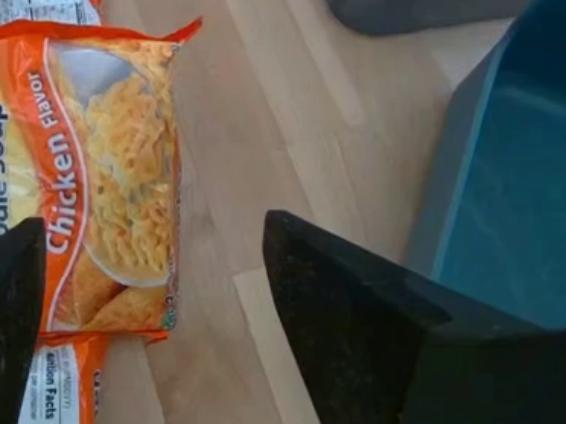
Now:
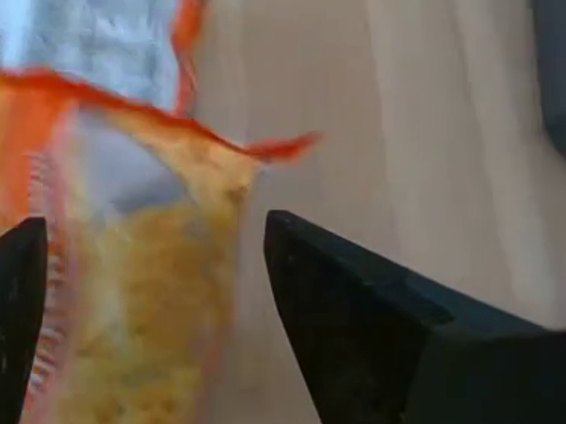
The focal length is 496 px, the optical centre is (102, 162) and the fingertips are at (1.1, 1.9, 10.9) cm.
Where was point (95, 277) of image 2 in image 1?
[91, 140]
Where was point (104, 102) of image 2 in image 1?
[66, 33]
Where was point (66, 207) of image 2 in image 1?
[61, 102]
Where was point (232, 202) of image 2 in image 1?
[163, 68]
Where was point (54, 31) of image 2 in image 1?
[6, 8]
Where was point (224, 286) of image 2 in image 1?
[170, 120]
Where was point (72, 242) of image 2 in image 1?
[70, 121]
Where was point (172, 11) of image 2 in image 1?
out of view
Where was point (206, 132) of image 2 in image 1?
[136, 35]
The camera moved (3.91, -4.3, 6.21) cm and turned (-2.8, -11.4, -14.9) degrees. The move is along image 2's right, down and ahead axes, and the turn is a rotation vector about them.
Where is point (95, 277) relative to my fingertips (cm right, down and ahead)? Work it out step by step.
Match in image 1: (91, 140)
Lens distortion: small
With the camera's turn undone = (91, 140) rotated by (2.8, 11.4, 14.9) degrees = (199, 126)
Disparity in y = 126 - 277 = -151 px
Pixels from centre = 126 - 162 = -36 px
Depth = (focal length * move down - pixels from centre * move ahead) / disparity = (496 * (-4.3) - (-36) * 6.21) / (-151) = (-2132.8 - (-223.56)) / (-151) = -1909.24 / (-151) = 12.6 cm
Right of the camera = (x - centre x) * depth / focal length = (95 - 102) * 12.6 / 496 = -0.2 cm
Down from the camera = (y - centre y) * depth / focal length = (277 - 162) * 12.6 / 496 = 2.9 cm
Offset = (right, down, depth) - fingertips = (-0.2, 2.9, 12.6) - (1.1, 1.9, 10.9) = (-1.3, 1.0, 1.7) cm
Is that point where the fingertips would close? maybe
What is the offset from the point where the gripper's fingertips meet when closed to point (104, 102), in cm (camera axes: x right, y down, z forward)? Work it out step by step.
Match in image 1: (66, 33)
Lens distortion: small
With the camera's turn undone = (66, 33) rotated by (2.8, 11.4, 14.9) degrees = (203, 13)
Disparity in x = 203 - 104 = 99 px
Pixels from centre = 203 - 102 = 101 px
Depth = (focal length * move right - pixels from centre * move ahead) / disparity = (496 * 3.91 - 101 * 6.21) / 99 = (1939.36 - 627.21) / 99 = 1312.15 / 99 = 13.3 cm
Right of the camera = (x - centre x) * depth / focal length = (104 - 102) * 13.3 / 496 = 0.1 cm
Down from the camera = (y - centre y) * depth / focal length = (102 - 162) * 13.3 / 496 = -1.6 cm
Offset = (right, down, depth) - fingertips = (0.1, -1.6, 13.3) - (1.1, 1.9, 10.9) = (-1.0, -3.5, 2.4) cm
Is that point where the fingertips would close? no
